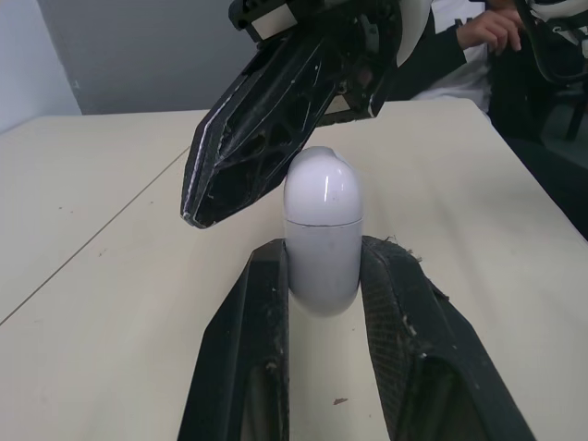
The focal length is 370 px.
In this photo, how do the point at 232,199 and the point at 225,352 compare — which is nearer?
the point at 225,352

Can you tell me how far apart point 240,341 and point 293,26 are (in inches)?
3.76

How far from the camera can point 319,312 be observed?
89 mm

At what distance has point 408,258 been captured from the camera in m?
0.076

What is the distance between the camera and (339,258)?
0.279 feet

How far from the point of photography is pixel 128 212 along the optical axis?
0.380 m

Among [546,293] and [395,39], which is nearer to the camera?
[395,39]

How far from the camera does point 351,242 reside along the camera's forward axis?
86 mm

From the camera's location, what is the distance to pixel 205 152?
0.099m

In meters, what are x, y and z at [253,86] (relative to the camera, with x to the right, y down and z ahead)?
(-0.012, -0.038, 0.104)

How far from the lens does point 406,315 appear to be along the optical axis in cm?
6.4

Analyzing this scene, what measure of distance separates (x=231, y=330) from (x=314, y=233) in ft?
0.099

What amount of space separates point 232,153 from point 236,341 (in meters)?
0.052

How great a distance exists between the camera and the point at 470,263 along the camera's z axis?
10.11 inches

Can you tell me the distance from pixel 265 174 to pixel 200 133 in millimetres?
22

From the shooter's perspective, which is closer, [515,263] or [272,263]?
[272,263]

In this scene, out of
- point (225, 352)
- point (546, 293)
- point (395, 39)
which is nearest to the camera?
point (225, 352)

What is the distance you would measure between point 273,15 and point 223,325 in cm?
9.6

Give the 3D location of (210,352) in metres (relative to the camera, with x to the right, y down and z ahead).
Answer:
(-0.014, 0.023, 0.062)

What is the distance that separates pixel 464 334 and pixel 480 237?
247mm

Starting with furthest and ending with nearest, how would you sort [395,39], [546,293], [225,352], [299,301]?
[546,293] → [395,39] → [299,301] → [225,352]

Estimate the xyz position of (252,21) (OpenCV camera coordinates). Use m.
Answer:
(-0.013, -0.063, 0.113)

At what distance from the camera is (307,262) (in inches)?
3.37
